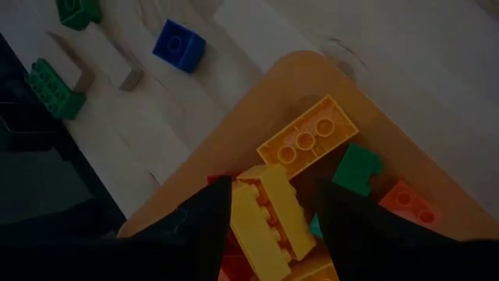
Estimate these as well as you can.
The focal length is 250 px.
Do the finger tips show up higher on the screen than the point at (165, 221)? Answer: yes
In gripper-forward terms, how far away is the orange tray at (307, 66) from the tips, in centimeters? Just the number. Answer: 10.9
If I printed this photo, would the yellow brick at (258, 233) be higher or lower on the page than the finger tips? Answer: lower
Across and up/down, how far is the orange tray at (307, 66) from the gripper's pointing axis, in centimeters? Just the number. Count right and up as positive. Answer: 3.3, 4.1
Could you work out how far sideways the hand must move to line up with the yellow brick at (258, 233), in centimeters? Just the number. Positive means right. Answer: -0.6
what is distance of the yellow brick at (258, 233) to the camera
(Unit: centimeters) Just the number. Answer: 15.8
